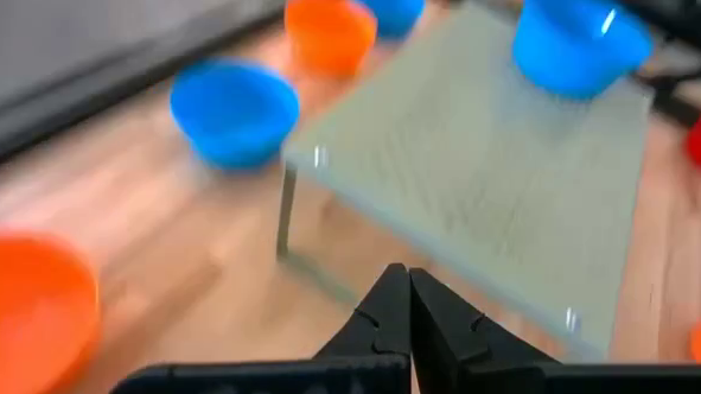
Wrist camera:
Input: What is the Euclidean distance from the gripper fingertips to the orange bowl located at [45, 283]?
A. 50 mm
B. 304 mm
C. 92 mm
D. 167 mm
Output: B. 304 mm
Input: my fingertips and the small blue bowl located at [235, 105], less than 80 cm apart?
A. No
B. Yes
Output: B. Yes
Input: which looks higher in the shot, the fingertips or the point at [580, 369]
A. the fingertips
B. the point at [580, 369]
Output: A. the fingertips
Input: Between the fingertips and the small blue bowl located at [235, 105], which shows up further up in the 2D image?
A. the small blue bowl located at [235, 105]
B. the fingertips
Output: A. the small blue bowl located at [235, 105]
